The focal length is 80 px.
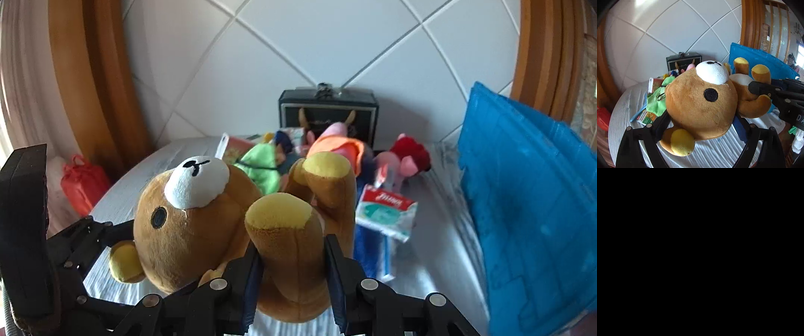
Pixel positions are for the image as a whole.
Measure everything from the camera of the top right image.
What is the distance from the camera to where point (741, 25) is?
706mm

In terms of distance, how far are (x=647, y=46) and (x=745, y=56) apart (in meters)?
0.74

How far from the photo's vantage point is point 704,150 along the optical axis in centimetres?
24.9

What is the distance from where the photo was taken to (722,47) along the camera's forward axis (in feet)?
2.67

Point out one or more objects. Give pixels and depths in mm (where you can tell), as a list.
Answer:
- green-and-orange carton [646,116]: 317 mm
- blue stick [638,113]: 335 mm
- table [623,116]

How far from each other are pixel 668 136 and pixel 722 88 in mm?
82

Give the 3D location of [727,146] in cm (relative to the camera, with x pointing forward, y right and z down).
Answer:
(25.7, 11.5, 25.2)

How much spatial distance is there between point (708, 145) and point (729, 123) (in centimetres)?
27.1

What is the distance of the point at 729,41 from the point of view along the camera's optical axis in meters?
0.80

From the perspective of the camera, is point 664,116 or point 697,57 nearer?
point 664,116

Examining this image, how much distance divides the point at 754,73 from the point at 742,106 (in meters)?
0.05

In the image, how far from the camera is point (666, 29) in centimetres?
47.1

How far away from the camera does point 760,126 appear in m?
0.30

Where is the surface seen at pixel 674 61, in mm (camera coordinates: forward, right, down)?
(536, -184, -193)

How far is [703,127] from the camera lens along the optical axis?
0.08 meters

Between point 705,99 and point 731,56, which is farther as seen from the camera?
point 731,56

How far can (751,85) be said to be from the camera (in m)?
0.10
